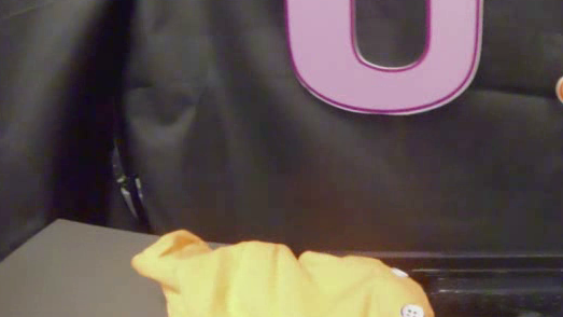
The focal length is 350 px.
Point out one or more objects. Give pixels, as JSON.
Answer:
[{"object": "white button", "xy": [413, 313]}]

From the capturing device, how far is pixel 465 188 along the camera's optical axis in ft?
1.496

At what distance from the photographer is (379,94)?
461 mm

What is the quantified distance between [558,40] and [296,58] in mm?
357

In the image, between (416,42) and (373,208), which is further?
(373,208)

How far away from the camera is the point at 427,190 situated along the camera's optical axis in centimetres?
48.5

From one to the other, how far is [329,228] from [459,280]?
1.119 ft

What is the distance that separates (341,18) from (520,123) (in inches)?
11.53

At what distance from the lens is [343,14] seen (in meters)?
0.443

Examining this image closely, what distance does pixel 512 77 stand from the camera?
0.365 m

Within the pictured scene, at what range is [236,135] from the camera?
0.595 metres

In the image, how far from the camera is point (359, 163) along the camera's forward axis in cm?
51.9

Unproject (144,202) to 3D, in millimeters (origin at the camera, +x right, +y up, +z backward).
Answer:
(-303, -94, -722)

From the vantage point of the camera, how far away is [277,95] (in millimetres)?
537

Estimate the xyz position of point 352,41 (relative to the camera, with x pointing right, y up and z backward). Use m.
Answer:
(0.084, 0.183, -0.452)

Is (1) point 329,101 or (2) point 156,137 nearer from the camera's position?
(1) point 329,101

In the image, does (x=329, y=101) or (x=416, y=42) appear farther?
(x=329, y=101)

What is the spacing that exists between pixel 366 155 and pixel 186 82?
0.339 meters
